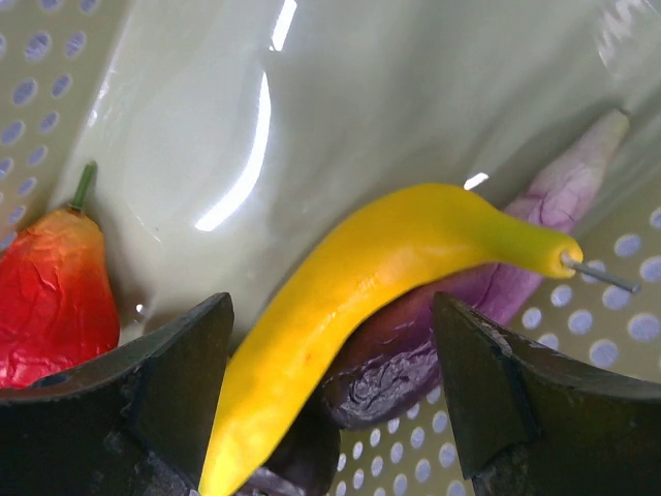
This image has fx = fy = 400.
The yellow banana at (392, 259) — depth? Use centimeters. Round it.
14 cm

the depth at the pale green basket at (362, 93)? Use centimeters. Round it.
15 cm

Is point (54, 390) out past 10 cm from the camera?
no

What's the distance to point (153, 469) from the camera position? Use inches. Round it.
3 in

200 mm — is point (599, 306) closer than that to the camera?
yes

